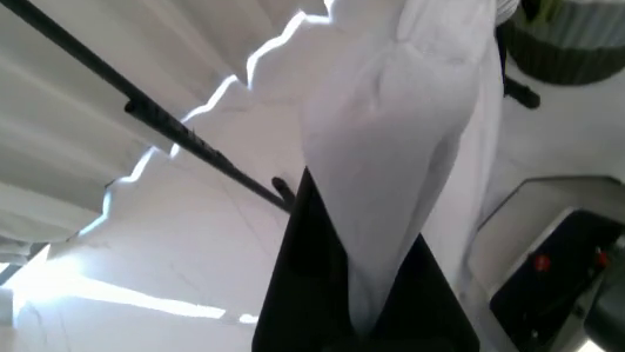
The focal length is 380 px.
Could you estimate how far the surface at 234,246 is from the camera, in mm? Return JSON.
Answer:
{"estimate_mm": 1276}
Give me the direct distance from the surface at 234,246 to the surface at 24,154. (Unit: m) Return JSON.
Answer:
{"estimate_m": 0.749}
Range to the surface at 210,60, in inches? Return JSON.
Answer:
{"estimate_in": 55.3}
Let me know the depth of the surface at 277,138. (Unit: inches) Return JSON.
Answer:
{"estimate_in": 54.0}
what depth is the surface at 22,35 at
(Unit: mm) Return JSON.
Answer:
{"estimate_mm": 1001}
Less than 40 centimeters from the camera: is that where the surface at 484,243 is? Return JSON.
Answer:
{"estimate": false}
